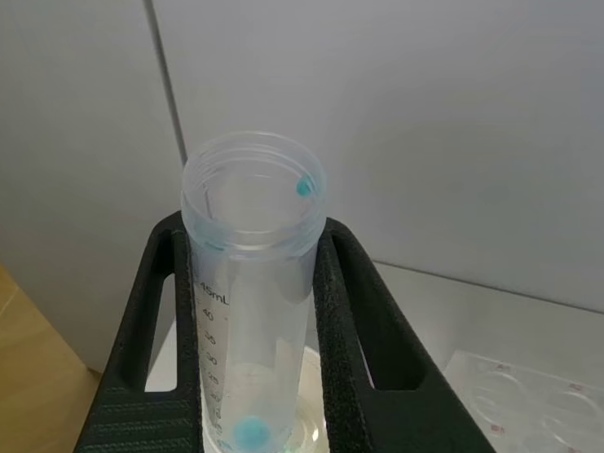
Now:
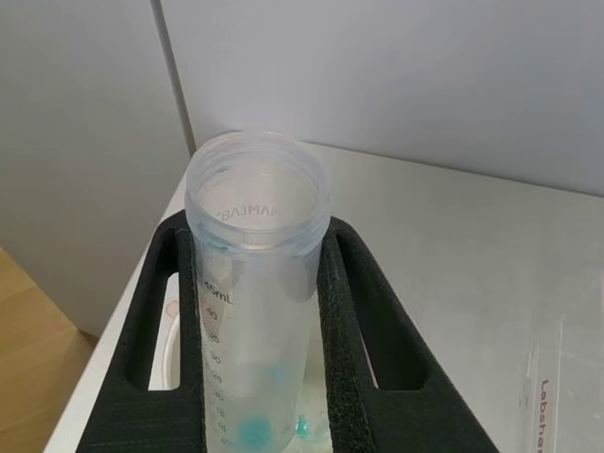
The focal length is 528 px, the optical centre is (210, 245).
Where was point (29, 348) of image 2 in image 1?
[43, 384]
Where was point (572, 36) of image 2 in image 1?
[445, 197]
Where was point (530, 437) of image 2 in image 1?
hidden
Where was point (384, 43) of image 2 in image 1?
[333, 190]
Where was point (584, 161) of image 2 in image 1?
[469, 265]
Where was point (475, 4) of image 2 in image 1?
[386, 176]
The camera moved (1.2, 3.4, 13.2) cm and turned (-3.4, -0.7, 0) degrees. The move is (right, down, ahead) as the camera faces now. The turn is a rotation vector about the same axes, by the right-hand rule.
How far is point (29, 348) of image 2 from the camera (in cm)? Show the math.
In image 1: (43, 384)
Lens distortion: small
Without the rotation = (43, 384) rotated by (3.4, 0.7, 0) degrees = (52, 351)
Shift in x = 52 - 29 = 23 px
Pixels from centre = 52 - 210 = -158 px
Depth = (focal length * move right - pixels from centre * move ahead) / shift = (528 * 1.2 - (-158) * 13.2) / 23 = (633.6 - (-2085.6)) / 23 = 2719.2 / 23 = 118.2 cm
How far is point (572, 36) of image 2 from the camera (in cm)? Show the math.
In image 1: (445, 197)
Lens distortion: small
Without the rotation = (445, 197) rotated by (3.4, 0.7, 0) degrees = (455, 165)
Shift in y = 165 - 36 = 129 px
Pixels from centre = 165 - 245 = -80 px
Depth = (focal length * move down - pixels from centre * move ahead) / shift = (528 * 3.4 - (-80) * 13.2) / 129 = (1795.2 - (-1056)) / 129 = 2851.2 / 129 = 22.1 cm
